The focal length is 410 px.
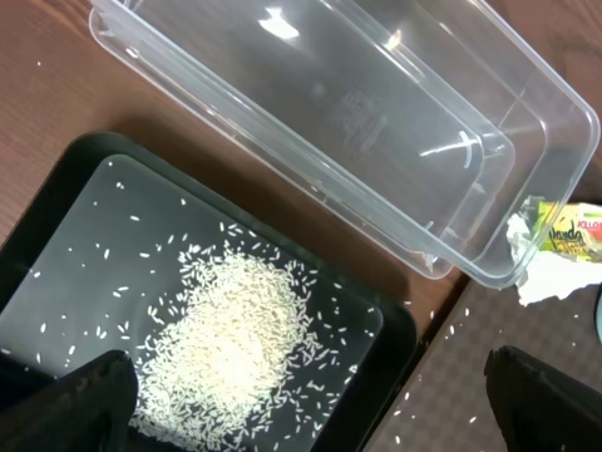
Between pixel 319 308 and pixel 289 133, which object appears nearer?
pixel 289 133

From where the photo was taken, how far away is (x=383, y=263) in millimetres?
334

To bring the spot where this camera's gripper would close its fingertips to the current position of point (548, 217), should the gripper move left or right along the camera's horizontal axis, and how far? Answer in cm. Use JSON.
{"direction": "right", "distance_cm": 15.8}

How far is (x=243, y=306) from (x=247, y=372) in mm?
51

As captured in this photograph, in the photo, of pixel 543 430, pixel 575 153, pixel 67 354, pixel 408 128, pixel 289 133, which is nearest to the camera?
pixel 543 430

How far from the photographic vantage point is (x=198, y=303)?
30.0 centimetres

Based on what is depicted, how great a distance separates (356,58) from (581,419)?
0.301 m

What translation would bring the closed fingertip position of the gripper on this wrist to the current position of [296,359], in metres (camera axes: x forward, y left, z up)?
(0.224, 0.004, -0.071)

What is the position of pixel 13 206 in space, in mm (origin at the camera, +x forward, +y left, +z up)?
(273, 192, 13)

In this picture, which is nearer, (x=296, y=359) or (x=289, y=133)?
(x=289, y=133)

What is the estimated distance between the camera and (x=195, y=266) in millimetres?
298

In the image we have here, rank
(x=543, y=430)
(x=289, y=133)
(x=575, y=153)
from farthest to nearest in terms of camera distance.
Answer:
(x=575, y=153), (x=289, y=133), (x=543, y=430)

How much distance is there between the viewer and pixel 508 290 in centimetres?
36.0

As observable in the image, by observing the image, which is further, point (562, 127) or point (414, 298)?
point (414, 298)

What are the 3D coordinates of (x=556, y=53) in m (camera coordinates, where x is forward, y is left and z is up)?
(0.365, -0.234, 0.158)

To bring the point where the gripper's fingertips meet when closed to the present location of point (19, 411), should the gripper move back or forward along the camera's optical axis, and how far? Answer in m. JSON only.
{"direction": "back", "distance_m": 0.027}

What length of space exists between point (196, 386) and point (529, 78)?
31.1cm

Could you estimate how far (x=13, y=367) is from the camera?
10.84 inches

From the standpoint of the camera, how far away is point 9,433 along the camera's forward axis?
0.063 meters

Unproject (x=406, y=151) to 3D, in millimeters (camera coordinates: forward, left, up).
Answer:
(329, -86, 60)

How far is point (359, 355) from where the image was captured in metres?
0.332

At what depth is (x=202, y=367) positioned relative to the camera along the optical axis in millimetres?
303

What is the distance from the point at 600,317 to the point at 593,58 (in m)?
0.244

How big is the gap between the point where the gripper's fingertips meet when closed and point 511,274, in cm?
19.4

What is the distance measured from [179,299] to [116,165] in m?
0.104

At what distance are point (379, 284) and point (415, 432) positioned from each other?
13.5 cm

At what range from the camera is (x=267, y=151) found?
305mm
